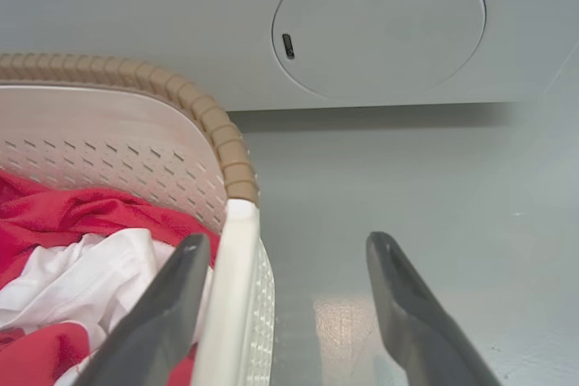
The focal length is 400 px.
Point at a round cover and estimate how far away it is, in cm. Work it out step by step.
Pixel: (379, 21)
Edges: (273, 25), (485, 15)
Apparent size = √((485 - 273)² + (25 - 15)²) = 212 px
Physical size ≈ 11.2 cm
Distance = focal length · physical size / apparent size = 400 · 11.2 / 212 = 21.1 cm
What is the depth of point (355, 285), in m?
0.264
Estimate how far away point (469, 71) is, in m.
0.244
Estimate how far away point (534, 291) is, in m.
0.243
